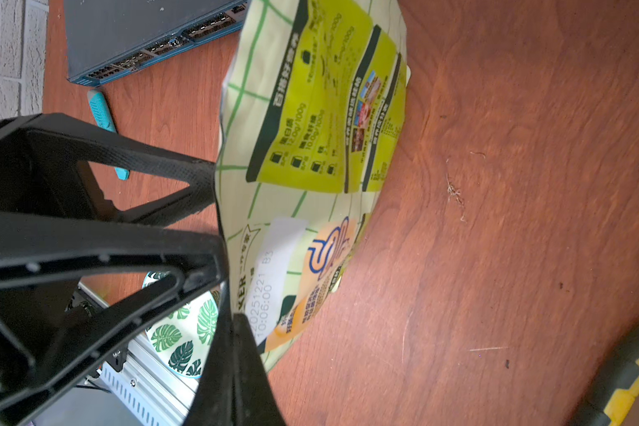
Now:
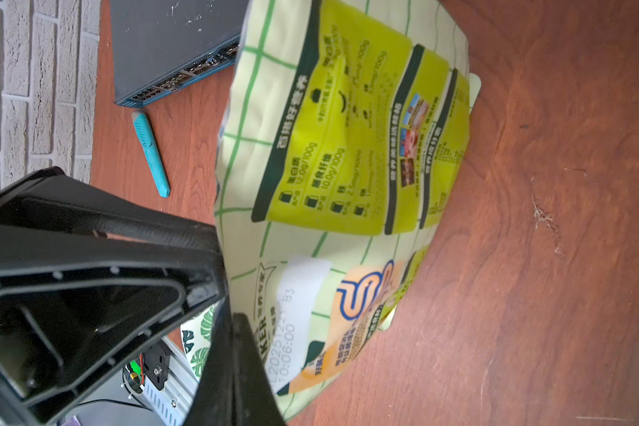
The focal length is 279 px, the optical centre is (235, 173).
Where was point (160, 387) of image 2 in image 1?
[119, 369]
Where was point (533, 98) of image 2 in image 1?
[451, 93]
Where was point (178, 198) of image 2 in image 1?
[138, 181]
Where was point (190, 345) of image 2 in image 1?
hidden
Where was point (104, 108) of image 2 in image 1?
[55, 85]
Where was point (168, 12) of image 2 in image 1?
out of view
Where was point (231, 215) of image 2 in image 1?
moved
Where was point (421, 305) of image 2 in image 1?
[359, 271]
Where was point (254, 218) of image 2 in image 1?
moved
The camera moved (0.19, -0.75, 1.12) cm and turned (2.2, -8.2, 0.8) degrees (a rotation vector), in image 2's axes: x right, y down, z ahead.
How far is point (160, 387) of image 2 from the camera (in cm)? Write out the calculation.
Same point in image 1: (119, 369)
Lens distortion: small, but non-square pixels can throw off triangulation
Depth by eye ≈ 45.4 cm
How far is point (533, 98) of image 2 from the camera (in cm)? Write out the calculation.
Same point in image 1: (451, 93)
Lens distortion: small
Without the rotation = (451, 93) rotated by (-2.2, 8.2, -0.8) degrees = (519, 91)
Parallax in x = 519 - 533 = -14 px
Pixels from centre = 519 - 235 = 284 px
Depth = (focal length × move right - pixels from centre × move ahead) / parallax = (279 × 0.19 - 284 × 1.12) / (-14) = (53.01 - 318.08) / (-14) = -265.07 / (-14) = 18.9 cm
